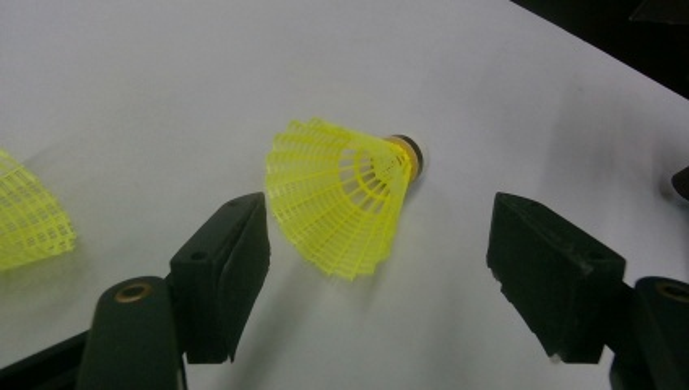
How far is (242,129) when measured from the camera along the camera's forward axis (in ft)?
0.62

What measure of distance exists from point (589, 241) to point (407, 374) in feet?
0.32

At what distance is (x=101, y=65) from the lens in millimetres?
186

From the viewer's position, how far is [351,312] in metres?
0.15

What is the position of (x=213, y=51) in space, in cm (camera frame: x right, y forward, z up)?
(-8.0, 21.2, 8.7)

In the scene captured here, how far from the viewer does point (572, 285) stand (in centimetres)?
6.9

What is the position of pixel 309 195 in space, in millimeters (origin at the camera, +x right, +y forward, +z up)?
(-16, 161, 0)

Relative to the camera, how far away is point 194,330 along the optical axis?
0.07 meters

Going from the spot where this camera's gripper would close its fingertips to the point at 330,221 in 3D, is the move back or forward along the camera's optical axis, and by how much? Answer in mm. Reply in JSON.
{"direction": "forward", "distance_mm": 50}

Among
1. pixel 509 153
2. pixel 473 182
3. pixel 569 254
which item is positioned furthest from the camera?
pixel 509 153

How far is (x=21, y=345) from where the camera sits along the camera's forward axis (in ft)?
0.39

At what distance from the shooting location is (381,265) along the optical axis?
16.6 centimetres

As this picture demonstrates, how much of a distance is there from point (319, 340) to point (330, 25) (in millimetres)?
213

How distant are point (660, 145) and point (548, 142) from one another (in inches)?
4.33

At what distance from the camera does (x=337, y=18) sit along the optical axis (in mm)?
260

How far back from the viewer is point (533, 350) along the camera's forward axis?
16.3 centimetres

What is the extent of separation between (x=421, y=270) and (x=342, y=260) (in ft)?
0.14

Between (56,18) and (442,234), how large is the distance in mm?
242

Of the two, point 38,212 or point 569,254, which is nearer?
point 569,254

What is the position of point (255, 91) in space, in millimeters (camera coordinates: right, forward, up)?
(-52, 203, 60)

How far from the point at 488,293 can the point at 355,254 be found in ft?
0.24

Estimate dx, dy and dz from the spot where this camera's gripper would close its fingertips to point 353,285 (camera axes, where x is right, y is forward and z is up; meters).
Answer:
(-0.006, 0.045, -0.033)

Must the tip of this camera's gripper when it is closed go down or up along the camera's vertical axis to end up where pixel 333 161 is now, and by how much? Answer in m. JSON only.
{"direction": "up", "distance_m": 0.023}

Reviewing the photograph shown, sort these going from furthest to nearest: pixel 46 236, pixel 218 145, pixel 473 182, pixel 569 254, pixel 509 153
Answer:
pixel 509 153
pixel 473 182
pixel 218 145
pixel 46 236
pixel 569 254

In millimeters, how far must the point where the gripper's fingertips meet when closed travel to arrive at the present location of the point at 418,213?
79

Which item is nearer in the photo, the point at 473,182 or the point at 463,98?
the point at 473,182

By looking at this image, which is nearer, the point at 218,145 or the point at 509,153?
the point at 218,145
